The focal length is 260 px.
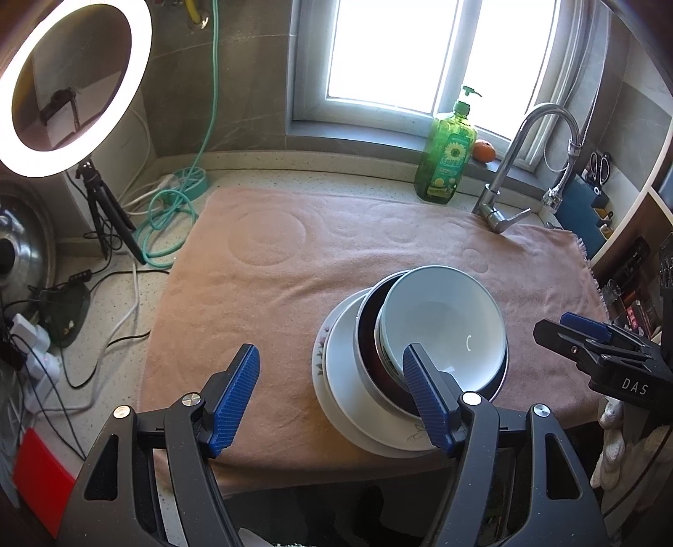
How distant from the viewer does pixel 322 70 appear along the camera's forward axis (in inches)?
18.53

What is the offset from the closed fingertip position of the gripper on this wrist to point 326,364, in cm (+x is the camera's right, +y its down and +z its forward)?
(-0.5, 4.2, 9.6)

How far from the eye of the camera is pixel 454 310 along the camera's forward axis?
0.207m

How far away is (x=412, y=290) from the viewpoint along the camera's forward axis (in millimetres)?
202

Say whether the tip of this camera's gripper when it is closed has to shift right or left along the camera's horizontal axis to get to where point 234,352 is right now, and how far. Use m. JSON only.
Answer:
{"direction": "left", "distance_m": 0.111}

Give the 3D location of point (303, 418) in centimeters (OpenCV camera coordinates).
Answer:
(-3.0, 14.4, 24.1)

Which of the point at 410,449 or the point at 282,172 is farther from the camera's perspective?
the point at 282,172

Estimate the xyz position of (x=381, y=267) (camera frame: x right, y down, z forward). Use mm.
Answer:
(71, -17, 364)

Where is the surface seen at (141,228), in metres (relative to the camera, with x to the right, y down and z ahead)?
(-0.385, -0.103, 0.411)

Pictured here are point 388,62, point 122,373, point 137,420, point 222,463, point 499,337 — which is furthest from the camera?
point 388,62

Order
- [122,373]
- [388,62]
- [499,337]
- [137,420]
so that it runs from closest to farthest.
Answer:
[137,420] < [499,337] < [122,373] < [388,62]

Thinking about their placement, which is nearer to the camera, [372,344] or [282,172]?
[372,344]

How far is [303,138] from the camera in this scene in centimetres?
51.7

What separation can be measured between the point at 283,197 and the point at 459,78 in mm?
559

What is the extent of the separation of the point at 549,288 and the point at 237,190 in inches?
25.37

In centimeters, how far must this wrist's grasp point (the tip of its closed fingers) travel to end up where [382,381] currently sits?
6.6

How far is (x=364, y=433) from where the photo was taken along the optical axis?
188 millimetres

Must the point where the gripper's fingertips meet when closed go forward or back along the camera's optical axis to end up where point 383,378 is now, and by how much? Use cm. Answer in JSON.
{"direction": "forward", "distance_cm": 4.2}

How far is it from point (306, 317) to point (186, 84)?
55.5 centimetres

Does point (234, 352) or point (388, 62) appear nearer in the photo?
point (234, 352)

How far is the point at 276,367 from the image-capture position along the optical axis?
0.891ft

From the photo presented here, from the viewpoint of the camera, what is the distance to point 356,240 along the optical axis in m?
0.394

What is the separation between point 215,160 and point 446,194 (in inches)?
21.54

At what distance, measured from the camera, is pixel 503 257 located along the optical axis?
41.6 centimetres

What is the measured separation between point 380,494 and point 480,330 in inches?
39.49

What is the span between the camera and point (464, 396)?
0.074 metres

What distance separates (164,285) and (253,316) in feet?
0.590
